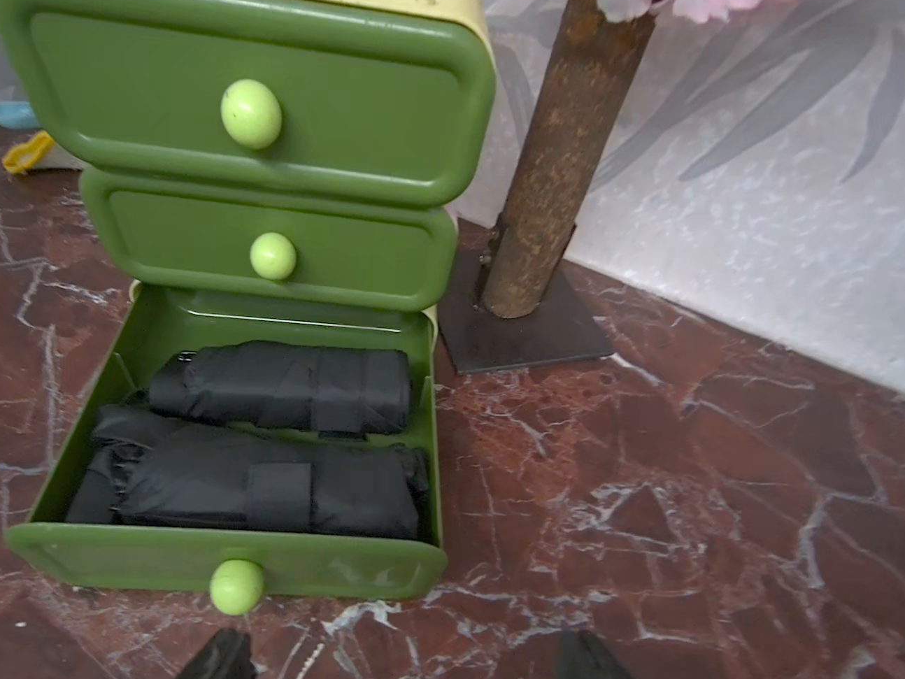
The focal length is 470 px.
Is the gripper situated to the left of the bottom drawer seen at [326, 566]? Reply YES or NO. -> NO
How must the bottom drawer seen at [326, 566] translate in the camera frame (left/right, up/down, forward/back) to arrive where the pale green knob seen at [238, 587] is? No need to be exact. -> left by 4 centimeters, then down by 1 centimeter, then back by 1 centimeter
